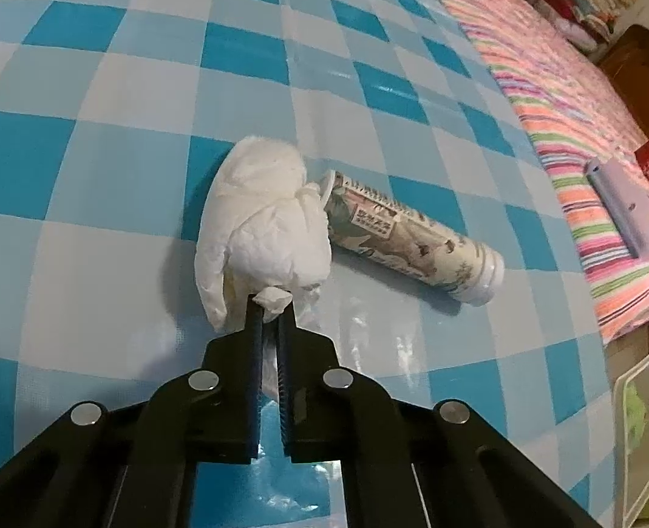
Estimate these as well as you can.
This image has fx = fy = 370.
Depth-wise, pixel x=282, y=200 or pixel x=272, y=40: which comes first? Pretty sure it's pixel x=282, y=200.
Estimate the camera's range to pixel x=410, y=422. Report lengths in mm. Its depth is about 79 millimetres.
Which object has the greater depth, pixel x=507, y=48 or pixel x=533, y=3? Farther: pixel x=533, y=3
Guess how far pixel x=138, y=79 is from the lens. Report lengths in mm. Depth: 161 millimetres.
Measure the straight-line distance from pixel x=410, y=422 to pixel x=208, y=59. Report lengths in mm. They're about 210 millimetres apart.
